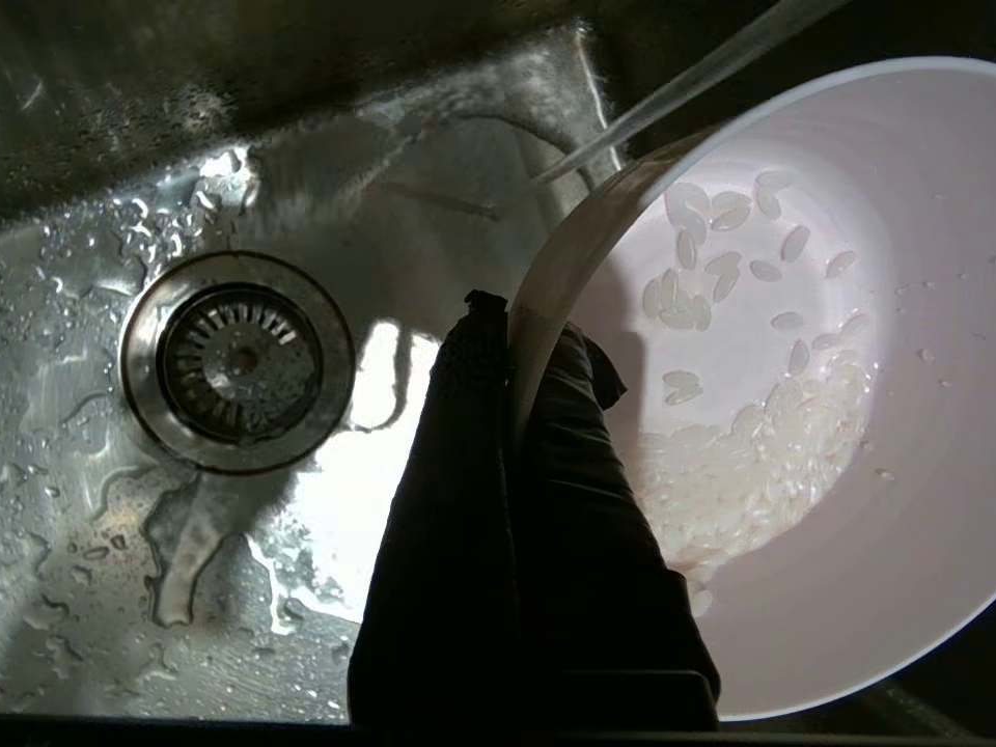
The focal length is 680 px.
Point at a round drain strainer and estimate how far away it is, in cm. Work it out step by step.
Pixel: (237, 354)
Edges: (121, 363), (353, 363)
Apparent size = 353 - 121 = 232 px
True size ≈ 11.3 cm
Distance from the camera = focal length * true size / apparent size = 680 * 11.3 / 232 = 33.1 cm
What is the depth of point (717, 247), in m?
0.16
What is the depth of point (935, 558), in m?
0.16
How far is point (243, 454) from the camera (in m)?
0.35
